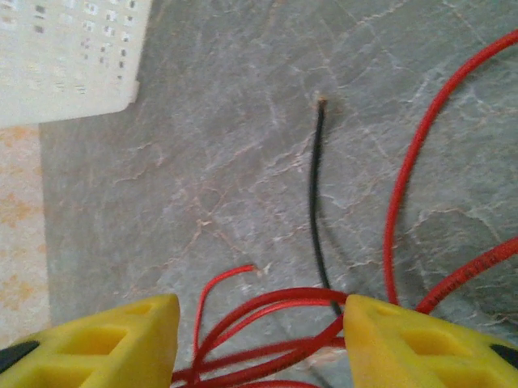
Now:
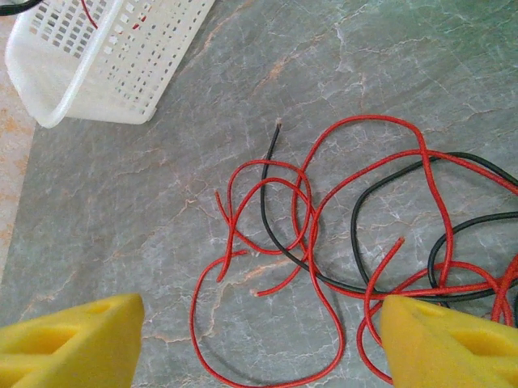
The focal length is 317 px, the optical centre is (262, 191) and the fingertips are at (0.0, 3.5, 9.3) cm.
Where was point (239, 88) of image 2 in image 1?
[243, 19]
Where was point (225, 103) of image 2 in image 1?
[226, 52]
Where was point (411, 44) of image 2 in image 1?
out of view
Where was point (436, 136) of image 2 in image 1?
out of view
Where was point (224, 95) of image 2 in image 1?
[222, 39]
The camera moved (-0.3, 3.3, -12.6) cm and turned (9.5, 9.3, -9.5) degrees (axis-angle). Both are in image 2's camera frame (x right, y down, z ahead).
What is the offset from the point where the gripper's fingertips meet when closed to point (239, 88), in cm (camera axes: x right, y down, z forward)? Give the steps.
In image 1: (243, 19)
Lens distortion: small
Without the rotation = (243, 19) rotated by (-9.5, -9.3, 9.5) degrees = (217, 75)
Parallax in x = 217 - 239 = -22 px
Pixels from centre = 217 - 262 = -45 px
Depth = (focal length * move right - pixels from centre * move ahead) / parallax = (317 * (-0.3) - (-45) * (-12.6)) / (-22) = (-95.1 - 567) / (-22) = -662.1 / (-22) = 30.1 cm
Right of the camera = (x - centre x) * depth / focal length = (239 - 262) * 30.1 / 317 = -2.2 cm
Down from the camera = (y - centre y) * depth / focal length = (88 - 191) * 30.1 / 317 = -9.8 cm
From the fingertips = (right, down, depth) - fingertips = (-2.2, -9.8, 30.1) - (0.0, 3.5, 9.3) = (-2.2, -13.3, 20.8) cm
If I closed now, would that point be between the fingertips? no
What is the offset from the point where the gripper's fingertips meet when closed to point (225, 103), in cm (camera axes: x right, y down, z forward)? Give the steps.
In image 1: (226, 52)
Lens distortion: small
Without the rotation = (226, 52) rotated by (-9.5, -9.3, 9.5) degrees = (195, 100)
Parallax in x = 195 - 225 = -30 px
Pixels from centre = 195 - 262 = -67 px
Depth = (focal length * move right - pixels from centre * move ahead) / parallax = (317 * (-0.3) - (-67) * (-12.6)) / (-30) = (-95.1 - 844.2) / (-30) = -939.3 / (-30) = 31.3 cm
Right of the camera = (x - centre x) * depth / focal length = (225 - 262) * 31.3 / 317 = -3.7 cm
Down from the camera = (y - centre y) * depth / focal length = (103 - 191) * 31.3 / 317 = -8.7 cm
From the fingertips = (right, down, depth) - fingertips = (-3.7, -8.7, 31.3) - (0.0, 3.5, 9.3) = (-3.7, -12.2, 22.0) cm
If I closed now, would that point be between the fingertips? no
